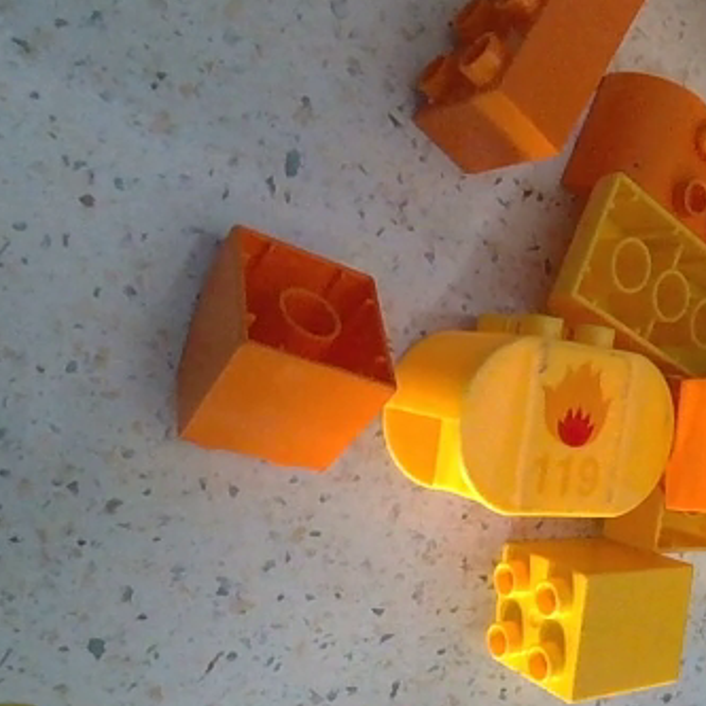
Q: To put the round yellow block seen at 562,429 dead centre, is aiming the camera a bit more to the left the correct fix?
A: No
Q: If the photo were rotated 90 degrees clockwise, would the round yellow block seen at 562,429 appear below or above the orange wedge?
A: Below
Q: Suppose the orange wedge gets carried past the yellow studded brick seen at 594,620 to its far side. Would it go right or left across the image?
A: Right
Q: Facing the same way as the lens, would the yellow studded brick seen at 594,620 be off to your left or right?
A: Right
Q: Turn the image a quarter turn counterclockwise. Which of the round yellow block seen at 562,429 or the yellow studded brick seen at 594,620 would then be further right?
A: The yellow studded brick
